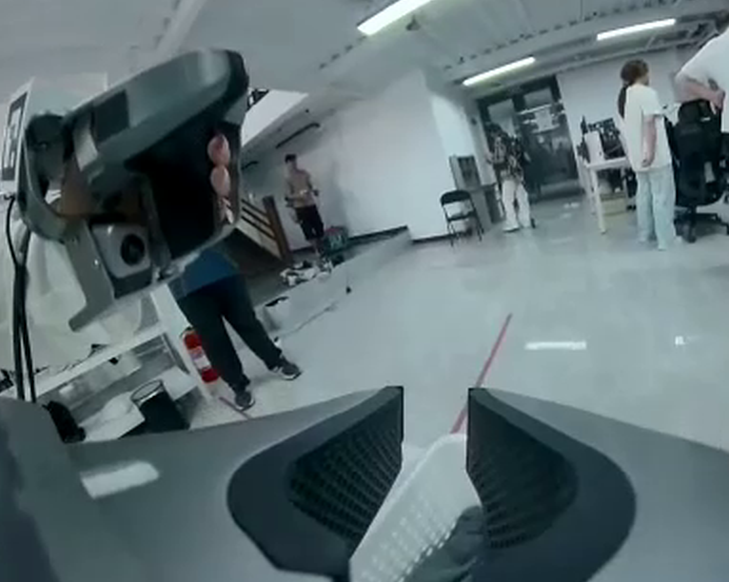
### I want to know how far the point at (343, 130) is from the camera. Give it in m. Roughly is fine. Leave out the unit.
4.94

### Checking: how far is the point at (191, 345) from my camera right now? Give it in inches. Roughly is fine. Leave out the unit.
90

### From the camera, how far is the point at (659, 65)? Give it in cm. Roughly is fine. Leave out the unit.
249

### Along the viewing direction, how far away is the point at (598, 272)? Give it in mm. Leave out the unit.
1680

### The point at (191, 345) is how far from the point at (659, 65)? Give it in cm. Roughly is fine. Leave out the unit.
807

